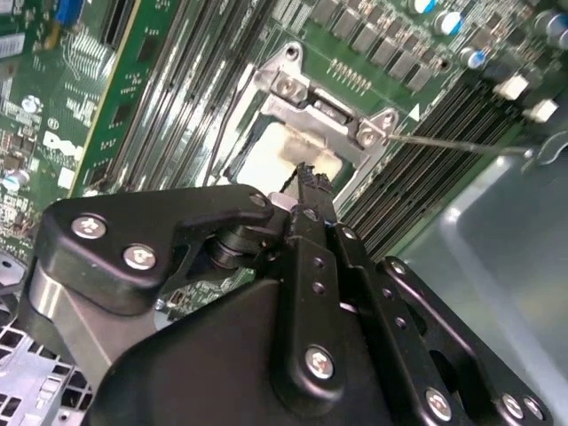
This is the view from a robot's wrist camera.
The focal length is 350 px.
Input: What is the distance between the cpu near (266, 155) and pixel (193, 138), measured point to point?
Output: Around 3.7cm.
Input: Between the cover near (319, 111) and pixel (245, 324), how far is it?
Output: About 11.8cm, straight-line.
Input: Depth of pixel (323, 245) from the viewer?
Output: The camera is 11.0cm from pixel (323, 245).
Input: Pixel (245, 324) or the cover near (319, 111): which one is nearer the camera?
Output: Pretty sure it's pixel (245, 324).
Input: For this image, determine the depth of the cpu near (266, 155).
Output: Looks like 17.3cm.
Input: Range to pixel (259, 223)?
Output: Around 11.0cm.
